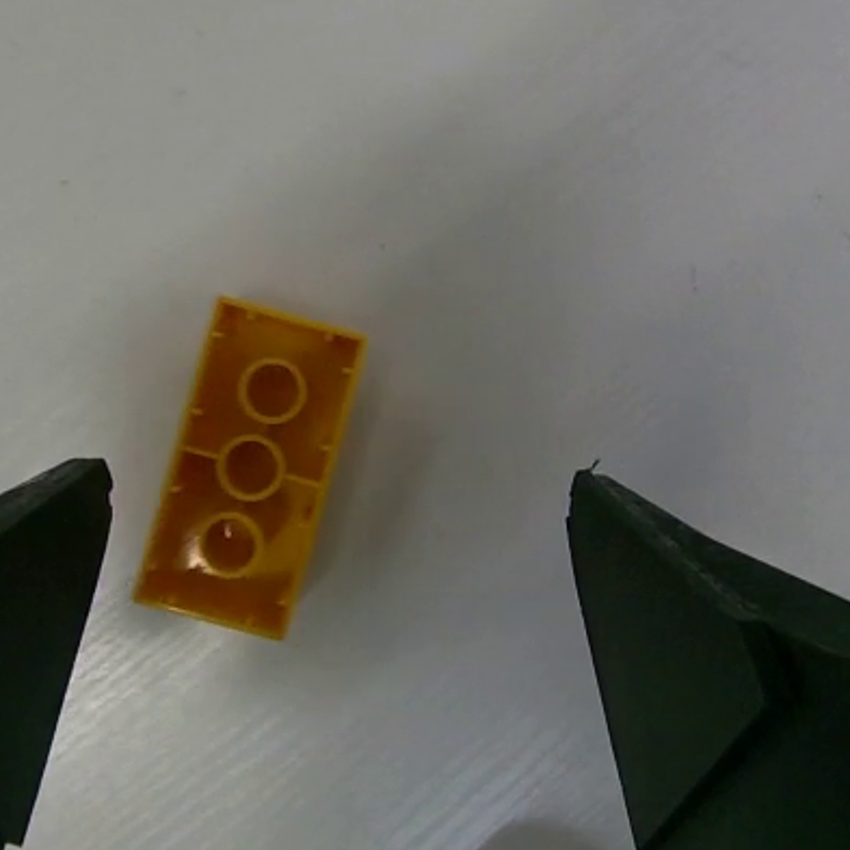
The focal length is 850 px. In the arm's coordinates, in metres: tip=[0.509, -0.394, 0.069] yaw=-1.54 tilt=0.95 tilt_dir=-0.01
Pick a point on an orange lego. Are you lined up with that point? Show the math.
Orange lego: pixel (249, 494)
Where the gripper would land if it went straight down: (333, 482)
Gap right in the picture ~ -0.016 m
Gap up in the picture ~ -0.003 m
Picture right, in the arm's axes = (cos(yaw), sin(yaw)) = (cos(-1.54), sin(-1.54)) = (0.031, -1.000)
Picture up, in the arm's axes = (-sin(yaw), cos(yaw)) = (1.000, 0.031)
Move = gap right * picture right + gap up * picture up = -0.016 * (0.031, -1.000) + (-0.003) * (1.000, 0.031) = (-0.003, 0.016) m
New position = tip + move = (0.509, -0.394) + (-0.003, 0.016) = (0.506, -0.378) m
Length of the move = sqrt((-0.003)**2 + 0.016**2) = 0.016 m
Lined up (within 0.02 m)? 0.016 < 0.02, so yes
